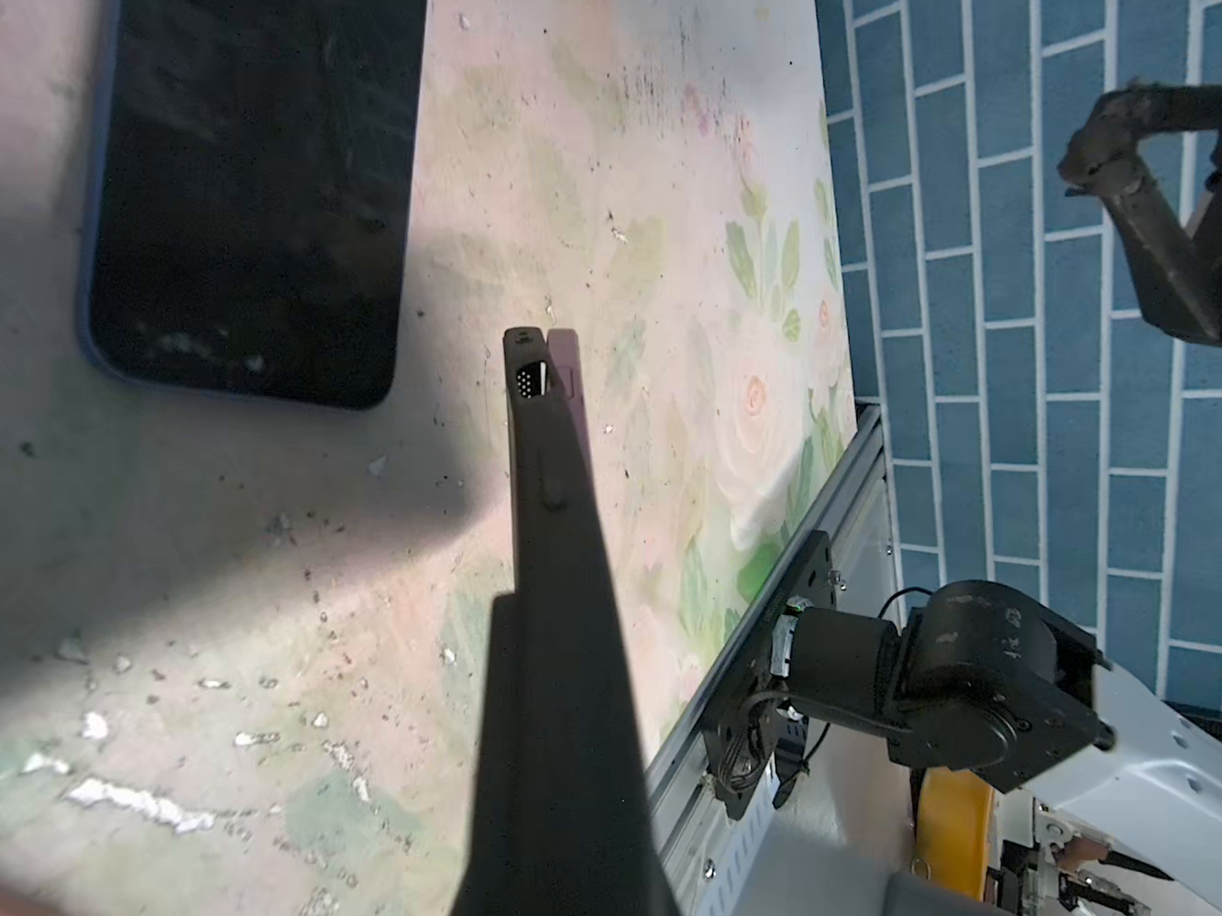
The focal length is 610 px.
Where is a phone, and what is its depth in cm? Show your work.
Position in the image: (253, 145)
Edge pixels: (98, 95), (414, 122)
Size in the image = sqrt((414 - 98)**2 + (122 - 95)**2) = 317 px
True size ~ 7.4 cm
Depth = focal length * true size / size in the image = 610 * 7.4 / 317 = 14.2 cm
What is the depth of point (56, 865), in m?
0.121
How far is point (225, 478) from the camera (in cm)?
14.5
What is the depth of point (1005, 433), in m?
0.557
